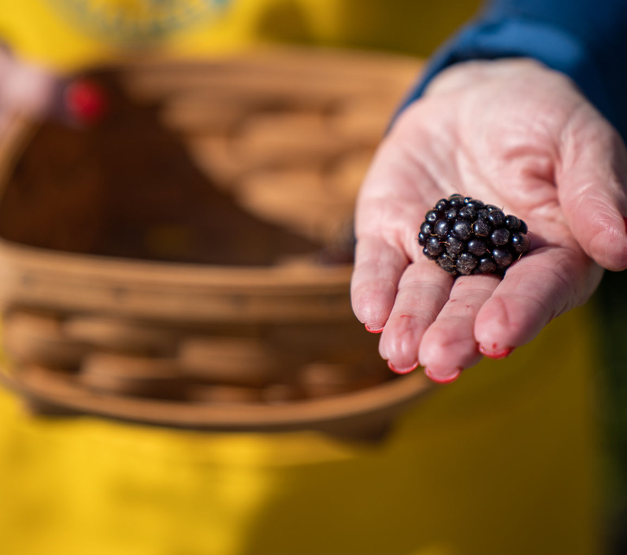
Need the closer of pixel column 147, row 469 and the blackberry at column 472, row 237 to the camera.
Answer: The blackberry at column 472, row 237
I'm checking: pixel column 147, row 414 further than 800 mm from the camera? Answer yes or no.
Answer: No
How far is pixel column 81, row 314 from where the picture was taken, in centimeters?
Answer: 32.9 cm
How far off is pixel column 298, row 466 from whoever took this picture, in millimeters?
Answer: 374 mm
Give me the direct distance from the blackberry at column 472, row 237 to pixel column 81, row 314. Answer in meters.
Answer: 0.133 m
